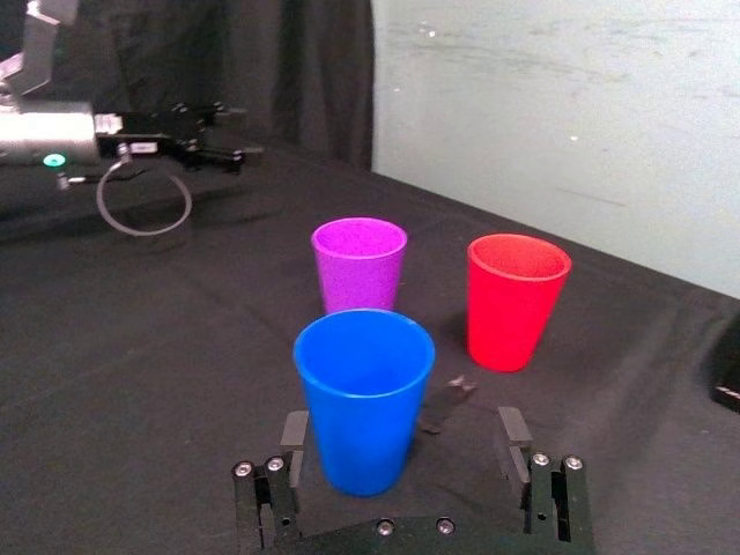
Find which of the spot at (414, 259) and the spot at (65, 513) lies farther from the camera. the spot at (414, 259)
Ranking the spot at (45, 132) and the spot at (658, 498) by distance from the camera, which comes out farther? the spot at (45, 132)
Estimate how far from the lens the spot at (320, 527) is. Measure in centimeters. ~22.0 cm
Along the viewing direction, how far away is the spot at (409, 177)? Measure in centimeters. ~103.5 cm
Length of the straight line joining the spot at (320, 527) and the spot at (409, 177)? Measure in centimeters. ~89.8 cm
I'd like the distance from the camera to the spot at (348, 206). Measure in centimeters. ~58.0 cm
